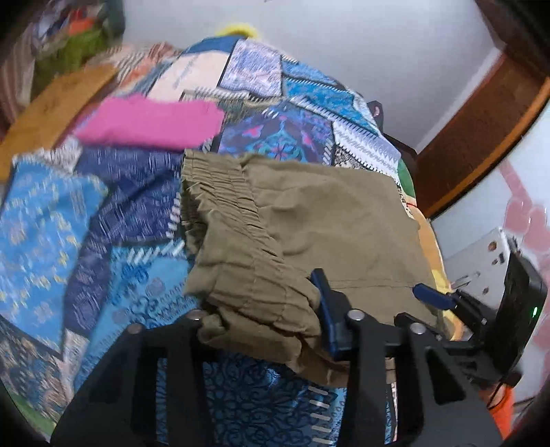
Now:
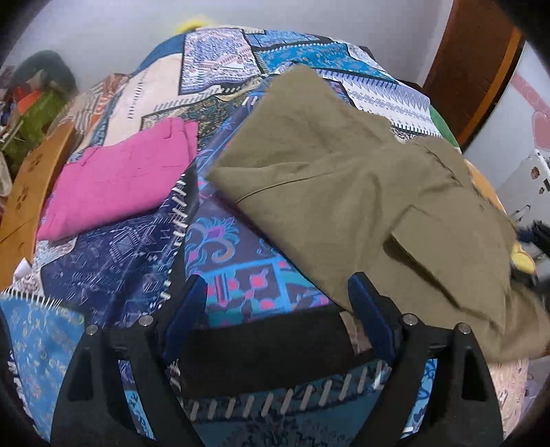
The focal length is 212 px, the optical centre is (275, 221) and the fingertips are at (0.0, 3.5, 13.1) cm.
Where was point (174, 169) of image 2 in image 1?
[204, 133]
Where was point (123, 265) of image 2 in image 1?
[154, 171]
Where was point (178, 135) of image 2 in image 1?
[213, 115]
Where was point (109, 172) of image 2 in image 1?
[155, 115]
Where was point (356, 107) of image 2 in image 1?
[335, 141]
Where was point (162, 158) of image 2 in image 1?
[198, 124]
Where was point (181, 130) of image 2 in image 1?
[215, 113]
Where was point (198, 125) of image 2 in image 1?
[225, 114]
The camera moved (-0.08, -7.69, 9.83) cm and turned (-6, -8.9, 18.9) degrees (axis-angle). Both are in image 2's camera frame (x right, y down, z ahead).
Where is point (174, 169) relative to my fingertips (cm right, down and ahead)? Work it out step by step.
Match in image 1: (204, 133)
Lens distortion: too large to triangulate
Depth ≈ 20.2 cm
Right of the camera ≈ -10.8 cm
Down from the camera ≈ -5.5 cm
Offset = (right, down, depth) - fingertips = (-10.8, -5.5, 20.2) - (0.0, 3.5, 13.1) = (-10.8, -9.0, 7.1) cm
Between the fingers? no
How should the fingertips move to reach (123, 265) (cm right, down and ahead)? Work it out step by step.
Match in image 1: (154, 171)
Lens distortion: too large to triangulate
Depth ≈ 13.9 cm
Right of the camera ≈ -12.6 cm
Down from the camera ≈ 3.6 cm
Offset = (right, down, depth) - fingertips = (-12.6, 3.6, 13.9) - (0.0, 3.5, 13.1) = (-12.6, 0.1, 0.8) cm
Between the fingers? no
